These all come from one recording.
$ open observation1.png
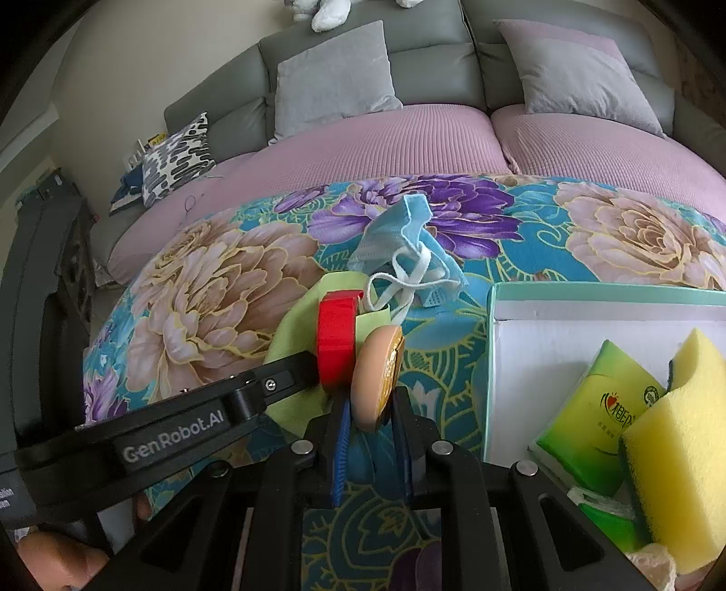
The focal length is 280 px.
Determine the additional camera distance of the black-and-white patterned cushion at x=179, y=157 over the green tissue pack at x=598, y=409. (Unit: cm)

Roughly 72.8 centimeters farther from the camera.

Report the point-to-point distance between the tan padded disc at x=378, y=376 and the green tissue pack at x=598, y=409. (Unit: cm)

That's roughly 9.4 centimeters.

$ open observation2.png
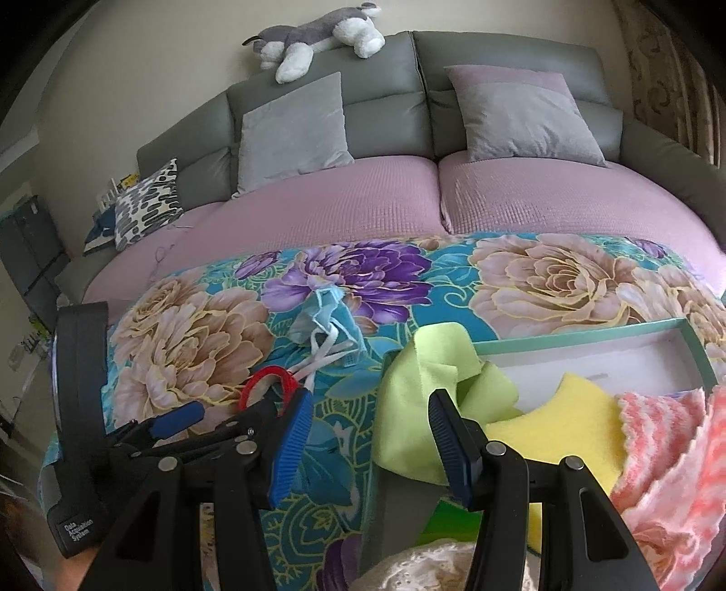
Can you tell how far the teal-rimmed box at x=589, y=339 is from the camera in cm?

It's 16.1 centimeters away.

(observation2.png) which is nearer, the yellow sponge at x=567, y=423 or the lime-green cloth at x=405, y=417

Should be the yellow sponge.

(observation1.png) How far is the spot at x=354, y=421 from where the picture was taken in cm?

It's 10.7 centimeters away.

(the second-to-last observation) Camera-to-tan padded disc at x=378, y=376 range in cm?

Looks like 10.3 centimeters.

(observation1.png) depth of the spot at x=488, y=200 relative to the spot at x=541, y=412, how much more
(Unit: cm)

Something like 11.3 centimeters.

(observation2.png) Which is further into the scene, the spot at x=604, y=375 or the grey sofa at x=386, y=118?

Farther: the grey sofa at x=386, y=118

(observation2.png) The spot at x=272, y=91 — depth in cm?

Close to 72.8 centimeters.

